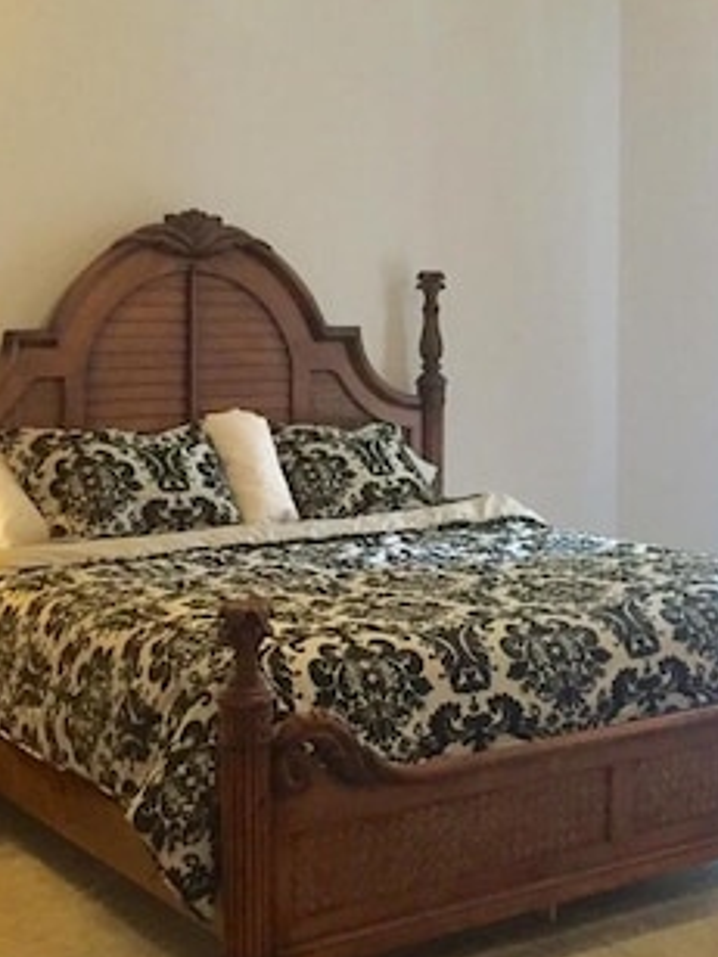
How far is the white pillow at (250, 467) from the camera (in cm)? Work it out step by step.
Edge pixels: (230, 409), (268, 524)
Real size ≈ 33.6 cm
Apparent size = √((268 − 230)² + (524 − 409)²) = 121 px
Focal length ≈ 1770 px
Distance = focal length × real size / apparent size = 1770 × 33.6 / 121 = 491.5 cm
